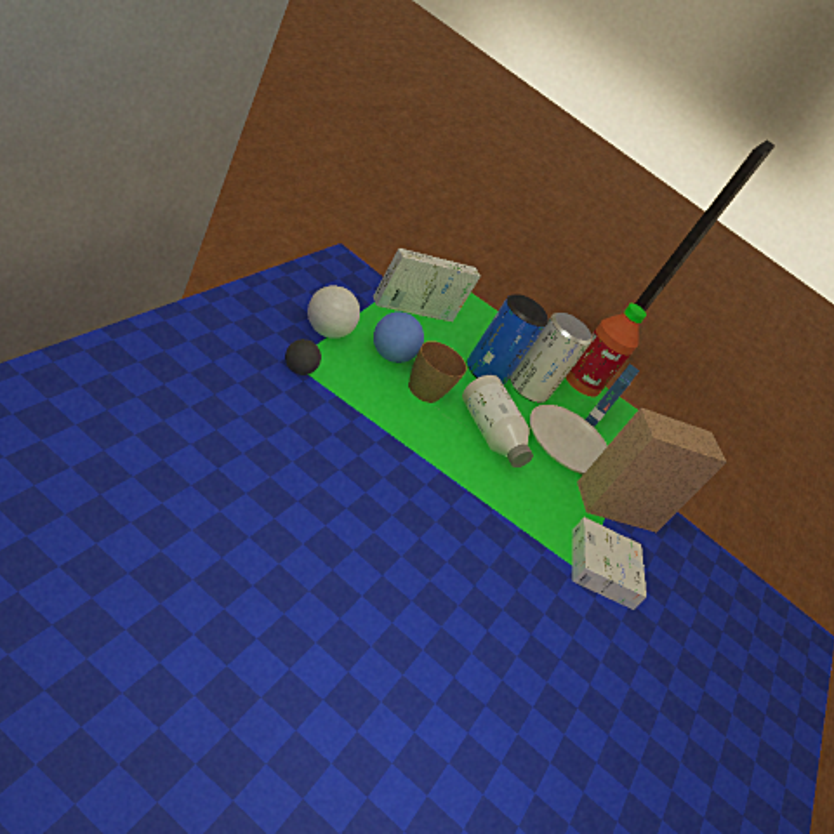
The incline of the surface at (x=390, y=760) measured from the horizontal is 0 degrees.
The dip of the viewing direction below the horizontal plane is 35 degrees.
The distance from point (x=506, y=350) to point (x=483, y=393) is 9.7 centimeters.
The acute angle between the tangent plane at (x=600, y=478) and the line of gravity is 0 degrees.
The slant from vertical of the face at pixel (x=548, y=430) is 89 degrees.
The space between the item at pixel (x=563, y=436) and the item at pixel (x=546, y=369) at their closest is 1.1 centimeters.
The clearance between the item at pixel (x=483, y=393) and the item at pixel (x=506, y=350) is 4.5 centimeters.
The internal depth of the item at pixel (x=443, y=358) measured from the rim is 5.6 centimeters.
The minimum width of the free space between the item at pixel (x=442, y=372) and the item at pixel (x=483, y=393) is 1.7 centimeters.
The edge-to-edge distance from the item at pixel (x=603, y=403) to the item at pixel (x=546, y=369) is 6.1 centimeters.
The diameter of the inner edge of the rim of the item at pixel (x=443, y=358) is 6.3 centimeters.
